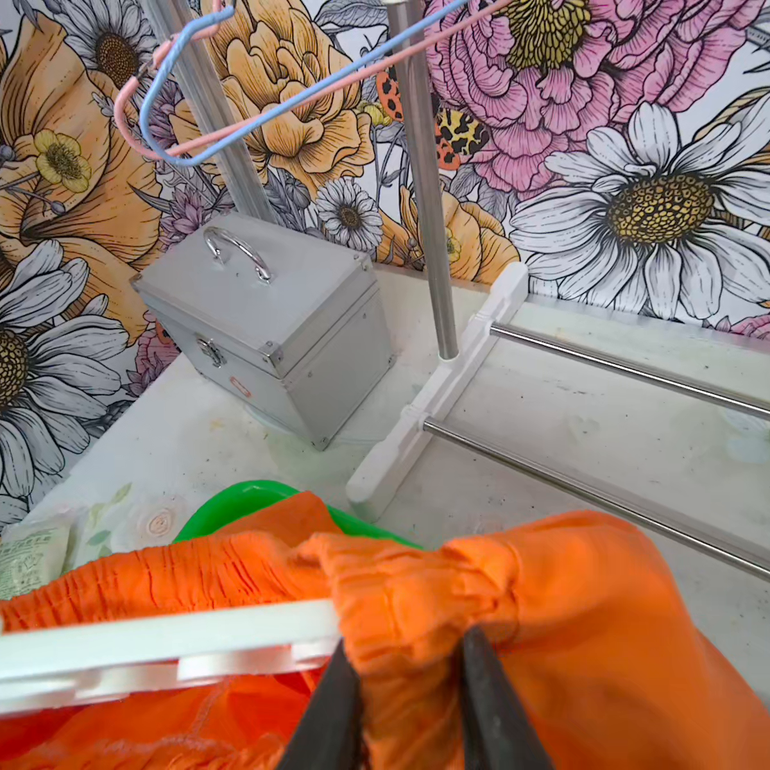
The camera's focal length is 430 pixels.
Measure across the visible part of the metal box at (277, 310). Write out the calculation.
True size: about 28.9 cm
Edge pixels: (176, 245), (381, 376)
Apparent size = sqrt((381 - 176)^2 + (376 - 245)^2) = 243 px
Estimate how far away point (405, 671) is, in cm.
7.7
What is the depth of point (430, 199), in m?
0.361
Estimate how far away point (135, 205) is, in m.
0.600
